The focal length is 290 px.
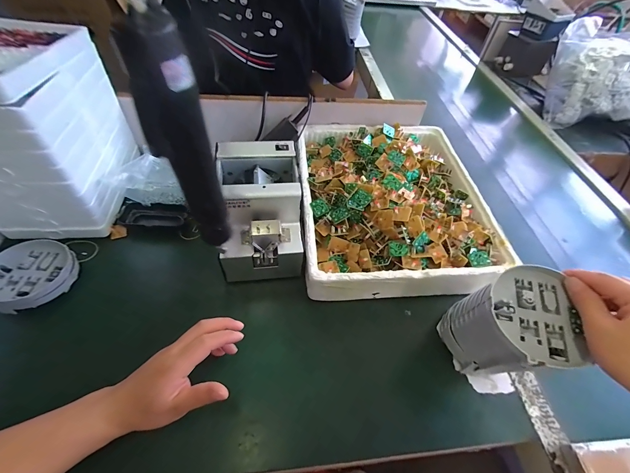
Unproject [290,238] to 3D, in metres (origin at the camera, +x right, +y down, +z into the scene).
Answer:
(-0.037, 0.003, 0.444)

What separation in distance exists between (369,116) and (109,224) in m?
0.559

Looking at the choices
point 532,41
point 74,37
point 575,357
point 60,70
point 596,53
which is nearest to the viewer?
point 575,357

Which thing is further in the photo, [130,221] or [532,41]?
[532,41]

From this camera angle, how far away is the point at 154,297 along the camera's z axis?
0.527m

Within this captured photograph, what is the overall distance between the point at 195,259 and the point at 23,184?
0.864 ft

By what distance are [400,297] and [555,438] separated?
258mm

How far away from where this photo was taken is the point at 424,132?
67.0cm

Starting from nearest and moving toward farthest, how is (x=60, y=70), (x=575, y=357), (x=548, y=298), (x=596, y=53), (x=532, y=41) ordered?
(x=575, y=357) < (x=548, y=298) < (x=60, y=70) < (x=596, y=53) < (x=532, y=41)

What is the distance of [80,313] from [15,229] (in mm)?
168

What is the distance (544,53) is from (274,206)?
1.357 metres

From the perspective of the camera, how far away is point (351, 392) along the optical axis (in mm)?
460

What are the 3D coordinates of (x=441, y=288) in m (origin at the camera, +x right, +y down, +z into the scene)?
(0.201, 0.083, 0.461)

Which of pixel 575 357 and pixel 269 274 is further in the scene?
pixel 269 274

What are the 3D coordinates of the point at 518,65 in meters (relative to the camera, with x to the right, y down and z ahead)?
(0.816, -0.686, 1.158)

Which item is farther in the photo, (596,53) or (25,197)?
(596,53)

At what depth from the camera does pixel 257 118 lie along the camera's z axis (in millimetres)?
598

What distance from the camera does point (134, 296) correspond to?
51.2cm

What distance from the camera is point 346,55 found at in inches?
36.67

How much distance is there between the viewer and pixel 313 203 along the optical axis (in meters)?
0.500

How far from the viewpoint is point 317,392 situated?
45.1cm

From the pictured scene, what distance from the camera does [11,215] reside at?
43.5 centimetres

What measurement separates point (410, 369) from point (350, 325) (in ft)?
0.380
